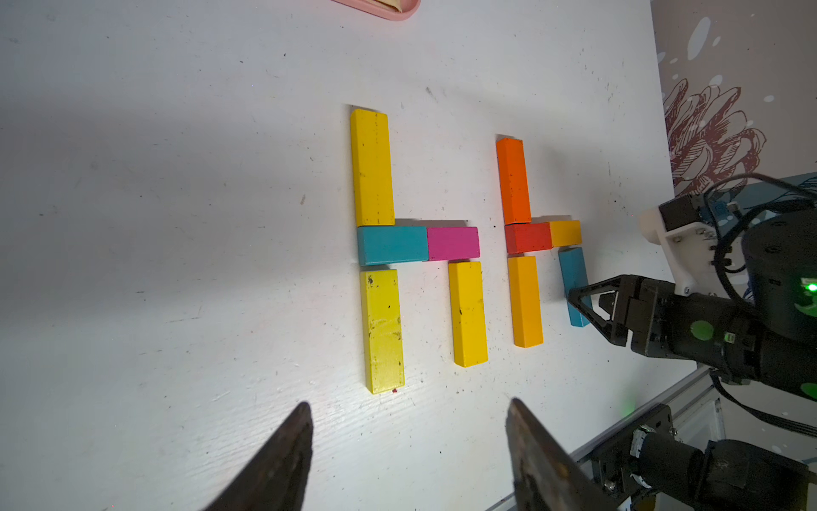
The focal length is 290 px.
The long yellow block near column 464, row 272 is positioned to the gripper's right.
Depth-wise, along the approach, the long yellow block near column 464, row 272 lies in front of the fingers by 0.17m.
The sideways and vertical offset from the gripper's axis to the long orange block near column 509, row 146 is 0.11m right and 0.04m up.
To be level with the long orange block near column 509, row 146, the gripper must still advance 0.27m.
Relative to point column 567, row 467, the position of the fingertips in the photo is higher.
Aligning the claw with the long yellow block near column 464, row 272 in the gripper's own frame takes 0.05m right and 0.05m down.
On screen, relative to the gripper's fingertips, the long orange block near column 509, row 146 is higher.
